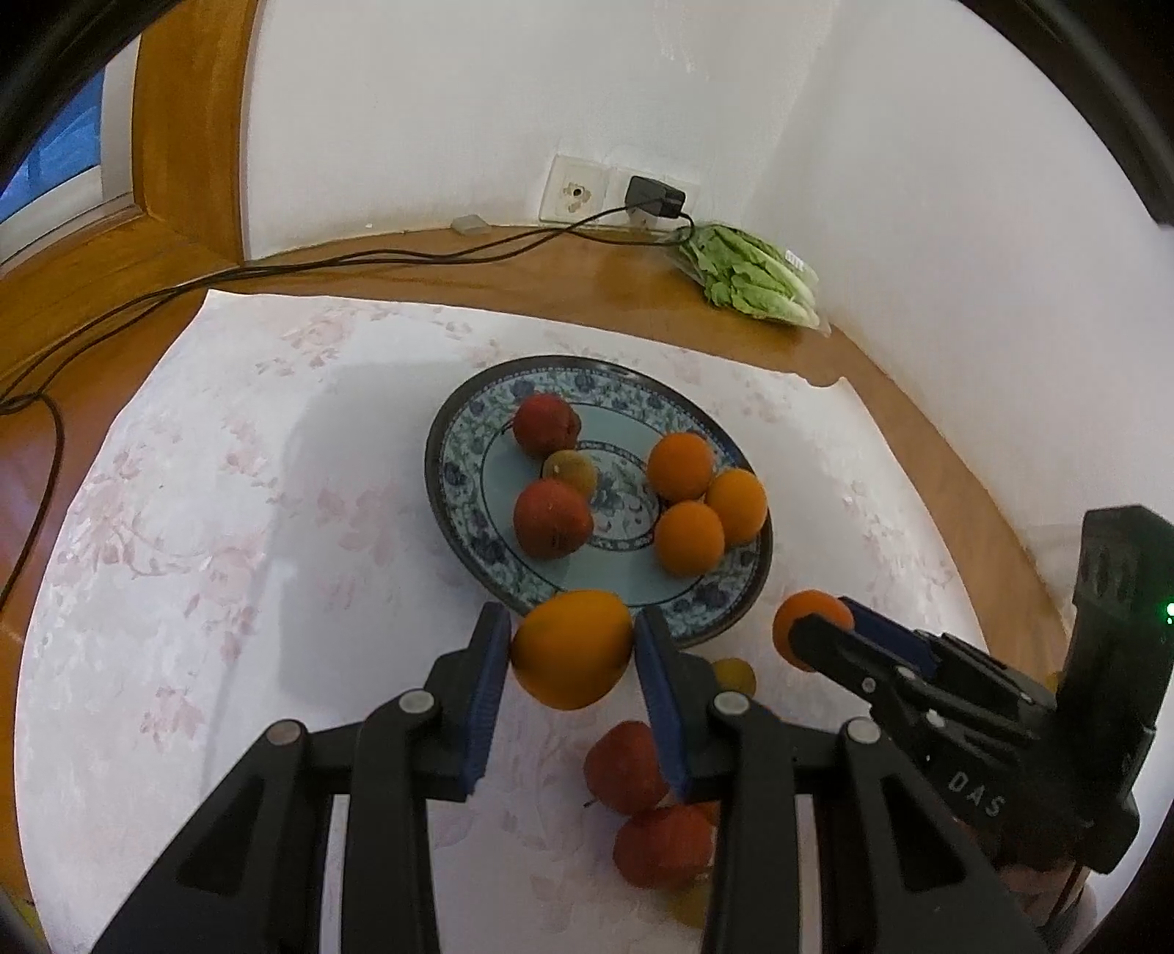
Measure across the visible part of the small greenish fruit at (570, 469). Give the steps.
True size ≈ 2.5 cm
Edge pixels: (548, 457), (597, 484)
Size in pixels = √((597 − 548)² + (484 − 457)²) = 56 px
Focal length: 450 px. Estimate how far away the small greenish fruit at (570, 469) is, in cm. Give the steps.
Depth = focal length × true size ÷ size in pixels = 450 × 2.5 ÷ 56 = 20.1 cm
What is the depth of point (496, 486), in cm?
20.4
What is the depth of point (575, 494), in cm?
17.7
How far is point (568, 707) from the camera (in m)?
0.114
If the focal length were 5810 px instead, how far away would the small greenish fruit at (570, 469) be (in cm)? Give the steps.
Depth = focal length × true size ÷ size in pixels = 5810 × 2.5 ÷ 56 = 259.4 cm
